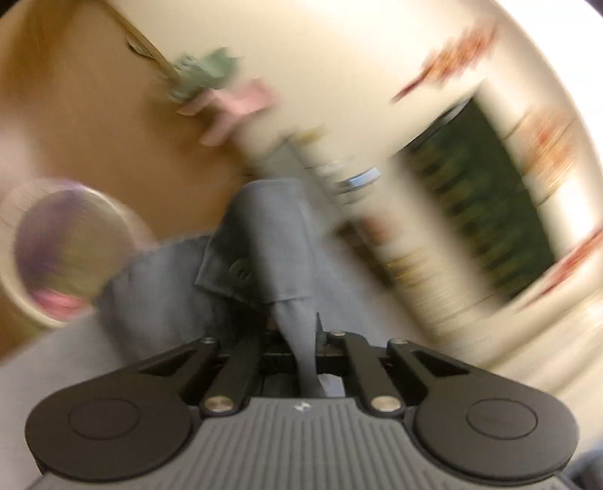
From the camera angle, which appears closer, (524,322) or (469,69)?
(469,69)

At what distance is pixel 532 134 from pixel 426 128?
2.601 feet

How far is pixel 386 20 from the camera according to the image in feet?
4.457

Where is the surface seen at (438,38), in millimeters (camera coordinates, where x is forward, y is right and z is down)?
(1314, 911, -1461)

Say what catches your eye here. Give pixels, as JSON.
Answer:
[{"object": "mesh waste basket", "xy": [64, 249]}, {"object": "button", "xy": [241, 270]}, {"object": "grey garment", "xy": [279, 234]}]

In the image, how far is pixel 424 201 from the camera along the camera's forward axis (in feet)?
5.579

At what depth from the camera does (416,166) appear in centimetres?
164.7

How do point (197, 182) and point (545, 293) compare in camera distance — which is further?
point (545, 293)

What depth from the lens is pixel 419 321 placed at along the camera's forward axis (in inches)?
63.73

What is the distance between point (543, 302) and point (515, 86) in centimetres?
162.5

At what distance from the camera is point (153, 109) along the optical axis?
44.90 inches

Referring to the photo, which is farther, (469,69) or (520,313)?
(520,313)

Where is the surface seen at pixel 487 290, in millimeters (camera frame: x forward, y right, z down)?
(1732, 1341, 255)

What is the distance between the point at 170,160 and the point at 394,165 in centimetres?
131.7

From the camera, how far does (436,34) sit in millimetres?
1304

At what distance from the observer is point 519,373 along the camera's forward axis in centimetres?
147.9

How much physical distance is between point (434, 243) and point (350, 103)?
1.079 meters

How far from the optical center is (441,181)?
155.6cm
